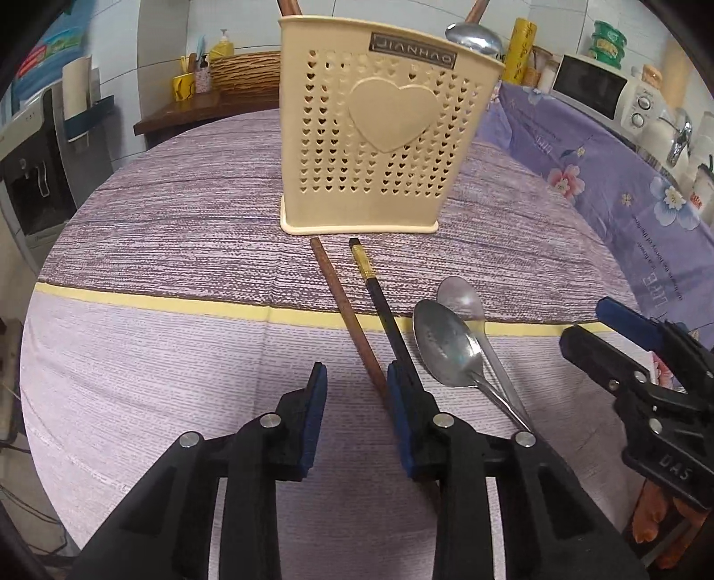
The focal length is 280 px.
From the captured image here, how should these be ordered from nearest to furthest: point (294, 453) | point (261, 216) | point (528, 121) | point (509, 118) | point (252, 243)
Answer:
1. point (294, 453)
2. point (252, 243)
3. point (261, 216)
4. point (528, 121)
5. point (509, 118)

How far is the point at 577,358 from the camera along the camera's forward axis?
99 mm

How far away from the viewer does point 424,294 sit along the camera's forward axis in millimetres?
178

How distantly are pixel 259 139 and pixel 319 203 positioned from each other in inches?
9.40

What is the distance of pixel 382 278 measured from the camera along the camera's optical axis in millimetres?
182

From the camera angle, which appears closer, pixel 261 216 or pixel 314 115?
pixel 314 115

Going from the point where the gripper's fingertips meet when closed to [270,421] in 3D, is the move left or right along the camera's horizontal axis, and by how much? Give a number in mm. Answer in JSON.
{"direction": "left", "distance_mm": 27}

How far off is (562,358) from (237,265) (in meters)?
0.244

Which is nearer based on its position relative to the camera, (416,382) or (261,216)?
(416,382)

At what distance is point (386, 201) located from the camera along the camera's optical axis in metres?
0.192

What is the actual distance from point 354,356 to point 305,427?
6.7 centimetres

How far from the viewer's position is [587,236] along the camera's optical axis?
30.4 cm

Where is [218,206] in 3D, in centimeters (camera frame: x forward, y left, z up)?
(21.1, 12.3, 8.2)

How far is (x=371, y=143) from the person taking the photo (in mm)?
151

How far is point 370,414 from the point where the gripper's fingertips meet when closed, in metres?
0.022

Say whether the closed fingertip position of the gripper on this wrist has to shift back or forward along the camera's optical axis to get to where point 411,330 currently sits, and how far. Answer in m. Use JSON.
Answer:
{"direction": "forward", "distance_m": 0.028}

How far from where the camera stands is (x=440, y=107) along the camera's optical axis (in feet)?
0.439

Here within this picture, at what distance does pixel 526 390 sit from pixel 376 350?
0.327 ft

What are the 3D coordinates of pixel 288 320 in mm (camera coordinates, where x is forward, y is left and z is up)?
(151, 39, -12)

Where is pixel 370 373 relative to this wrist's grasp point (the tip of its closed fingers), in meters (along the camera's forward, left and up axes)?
(0.007, -0.007, -0.003)

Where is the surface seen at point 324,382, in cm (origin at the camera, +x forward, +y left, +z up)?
(11.3, 1.4, -3.5)

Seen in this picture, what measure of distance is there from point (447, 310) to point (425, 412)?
0.076 meters

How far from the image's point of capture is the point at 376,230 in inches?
8.26

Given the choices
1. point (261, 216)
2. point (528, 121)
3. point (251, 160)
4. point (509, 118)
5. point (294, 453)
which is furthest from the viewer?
point (509, 118)

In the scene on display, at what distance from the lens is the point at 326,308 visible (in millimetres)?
160

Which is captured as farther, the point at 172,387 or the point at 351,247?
the point at 351,247

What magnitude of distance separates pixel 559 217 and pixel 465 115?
0.933 ft
